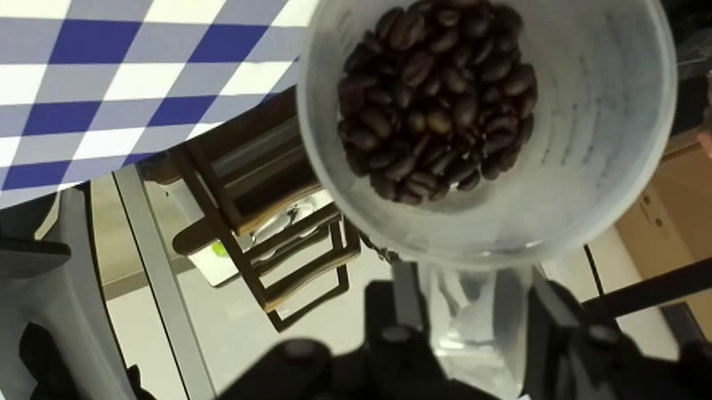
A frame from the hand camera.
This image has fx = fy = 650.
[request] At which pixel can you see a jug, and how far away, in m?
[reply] (x=582, y=118), 0.183 m
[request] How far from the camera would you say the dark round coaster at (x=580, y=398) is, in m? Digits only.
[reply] Not found
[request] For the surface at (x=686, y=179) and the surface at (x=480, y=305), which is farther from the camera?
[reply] surface at (x=686, y=179)
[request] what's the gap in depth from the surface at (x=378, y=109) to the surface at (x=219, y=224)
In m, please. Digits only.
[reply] 0.946
